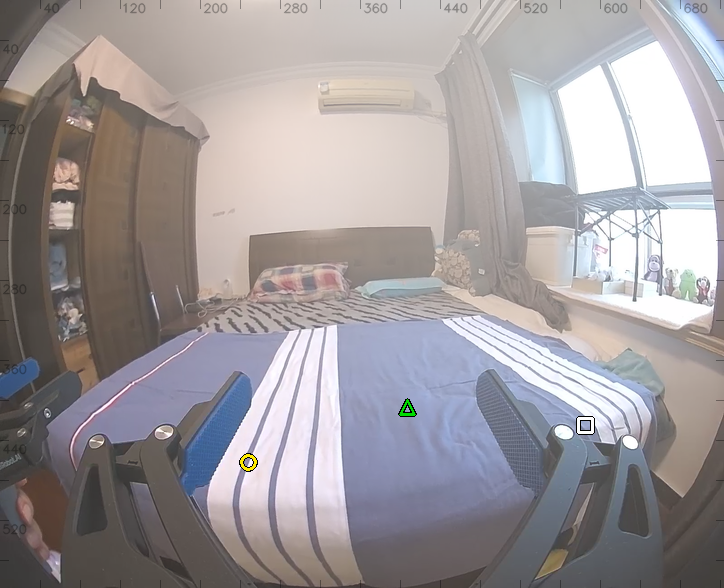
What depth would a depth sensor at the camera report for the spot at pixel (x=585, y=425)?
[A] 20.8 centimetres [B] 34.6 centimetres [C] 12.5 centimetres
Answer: [B] 34.6 centimetres
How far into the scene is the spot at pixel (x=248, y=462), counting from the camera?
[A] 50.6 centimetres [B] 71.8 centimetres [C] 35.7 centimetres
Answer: [C] 35.7 centimetres
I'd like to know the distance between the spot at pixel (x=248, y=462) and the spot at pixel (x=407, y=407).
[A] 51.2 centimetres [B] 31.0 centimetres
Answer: [B] 31.0 centimetres
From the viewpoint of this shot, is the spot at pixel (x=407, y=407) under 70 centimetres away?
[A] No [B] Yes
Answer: [B] Yes
